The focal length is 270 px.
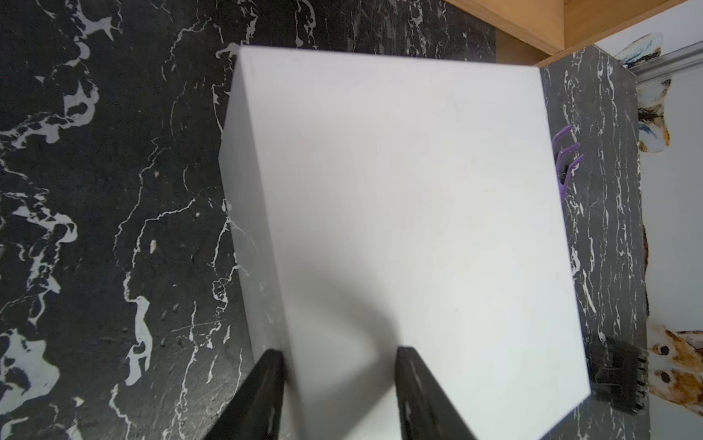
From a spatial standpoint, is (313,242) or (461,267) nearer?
(313,242)

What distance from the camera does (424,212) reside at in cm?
11.2

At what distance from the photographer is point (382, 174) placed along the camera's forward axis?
0.103 metres

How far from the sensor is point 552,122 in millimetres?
406

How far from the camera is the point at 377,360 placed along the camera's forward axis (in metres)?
0.100

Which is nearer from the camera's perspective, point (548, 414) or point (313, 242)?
point (313, 242)

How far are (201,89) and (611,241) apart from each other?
2.101ft

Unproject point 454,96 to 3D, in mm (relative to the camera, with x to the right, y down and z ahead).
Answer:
(47, -53, 125)

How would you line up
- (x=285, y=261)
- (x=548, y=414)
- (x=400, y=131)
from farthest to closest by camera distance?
(x=548, y=414) > (x=400, y=131) > (x=285, y=261)

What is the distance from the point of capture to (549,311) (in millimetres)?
147

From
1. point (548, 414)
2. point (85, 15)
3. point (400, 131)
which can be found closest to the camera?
point (400, 131)

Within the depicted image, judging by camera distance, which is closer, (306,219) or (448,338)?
(306,219)

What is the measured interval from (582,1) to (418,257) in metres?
0.350

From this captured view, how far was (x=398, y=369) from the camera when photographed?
97mm

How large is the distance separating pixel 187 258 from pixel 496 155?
0.662ft

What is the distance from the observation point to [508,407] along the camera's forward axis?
0.127 meters

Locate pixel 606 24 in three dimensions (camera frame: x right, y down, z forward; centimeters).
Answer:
(24.4, -17.5, 26.4)

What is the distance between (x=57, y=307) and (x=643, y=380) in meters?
0.700

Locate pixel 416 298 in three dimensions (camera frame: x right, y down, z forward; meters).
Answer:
(0.025, 0.028, 0.109)

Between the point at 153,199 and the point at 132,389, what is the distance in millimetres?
115

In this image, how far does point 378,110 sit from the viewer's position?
4.11 inches

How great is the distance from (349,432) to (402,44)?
0.303 meters

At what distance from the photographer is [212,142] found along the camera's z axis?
196 mm
